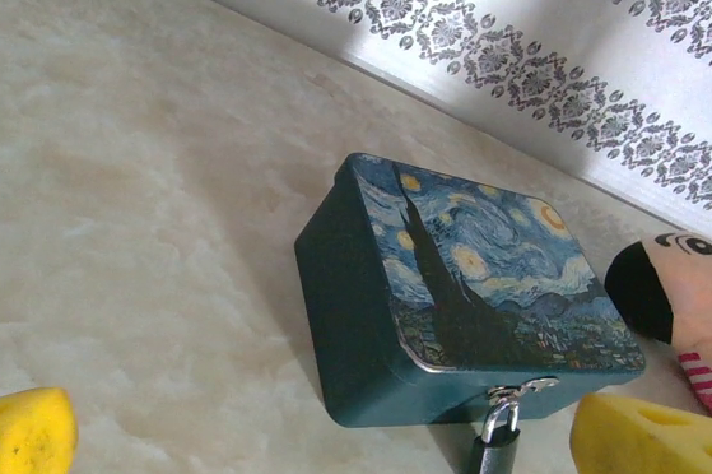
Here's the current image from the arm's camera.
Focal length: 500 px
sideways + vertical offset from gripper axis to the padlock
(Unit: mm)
85 right / 143 down
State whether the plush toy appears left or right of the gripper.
right
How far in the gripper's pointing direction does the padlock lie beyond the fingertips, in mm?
109
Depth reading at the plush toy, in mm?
387
